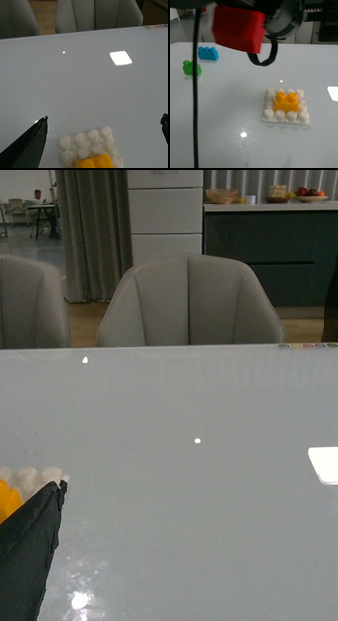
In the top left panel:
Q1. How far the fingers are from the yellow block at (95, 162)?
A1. 18.9cm.

